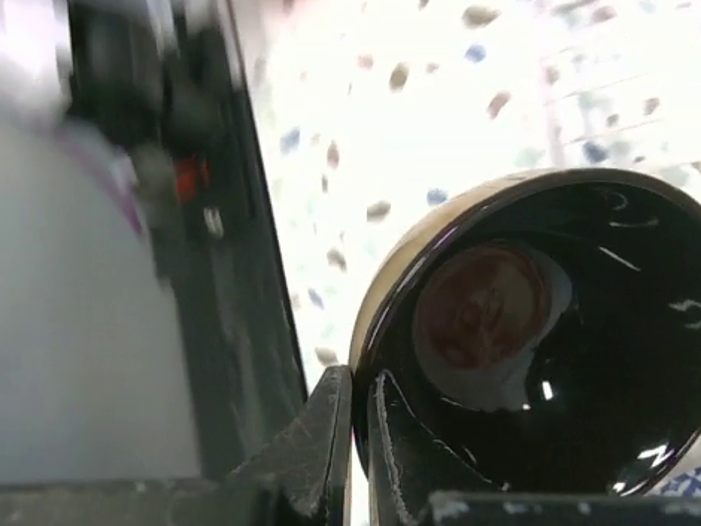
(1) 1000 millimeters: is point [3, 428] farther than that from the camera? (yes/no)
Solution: no
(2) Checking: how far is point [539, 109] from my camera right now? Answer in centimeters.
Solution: 37.8 centimeters
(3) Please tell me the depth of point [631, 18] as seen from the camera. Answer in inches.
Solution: 14.0 inches
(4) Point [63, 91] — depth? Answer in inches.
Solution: 15.0 inches
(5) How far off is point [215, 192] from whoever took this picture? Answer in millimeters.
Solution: 502 millimeters
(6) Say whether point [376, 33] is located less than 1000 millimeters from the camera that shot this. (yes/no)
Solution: yes
